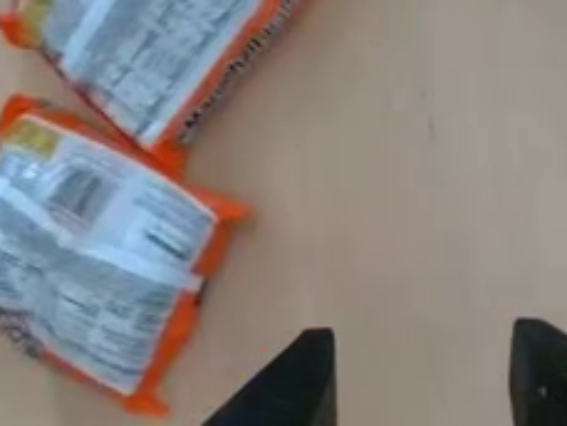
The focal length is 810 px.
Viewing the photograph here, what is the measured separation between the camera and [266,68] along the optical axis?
0.395 meters

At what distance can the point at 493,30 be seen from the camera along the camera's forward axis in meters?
0.370

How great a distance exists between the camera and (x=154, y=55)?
0.374m

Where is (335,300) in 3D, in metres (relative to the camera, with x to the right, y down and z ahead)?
(0.025, 0.041, 0.375)

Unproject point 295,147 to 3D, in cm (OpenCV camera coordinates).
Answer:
(0.7, -3.1, 38.7)

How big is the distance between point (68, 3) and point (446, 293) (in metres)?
0.220

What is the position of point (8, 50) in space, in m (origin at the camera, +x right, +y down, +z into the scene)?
(-0.142, -0.084, 0.430)

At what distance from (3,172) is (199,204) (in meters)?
0.101

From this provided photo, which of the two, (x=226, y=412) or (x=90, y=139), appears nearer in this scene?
(x=226, y=412)

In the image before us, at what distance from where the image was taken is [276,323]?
0.381 m

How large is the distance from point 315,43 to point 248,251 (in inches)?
4.15

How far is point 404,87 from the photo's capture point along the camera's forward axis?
1.238 feet

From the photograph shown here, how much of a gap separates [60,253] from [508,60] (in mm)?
225

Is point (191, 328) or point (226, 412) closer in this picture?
point (226, 412)

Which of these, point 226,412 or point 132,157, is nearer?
point 226,412

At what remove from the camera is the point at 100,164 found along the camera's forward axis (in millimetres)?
379

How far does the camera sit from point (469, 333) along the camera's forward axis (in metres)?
0.359

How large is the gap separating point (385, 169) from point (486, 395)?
0.113 meters

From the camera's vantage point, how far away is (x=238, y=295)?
38.7 cm

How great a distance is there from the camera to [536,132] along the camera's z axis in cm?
36.1

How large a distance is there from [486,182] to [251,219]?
11.3 cm
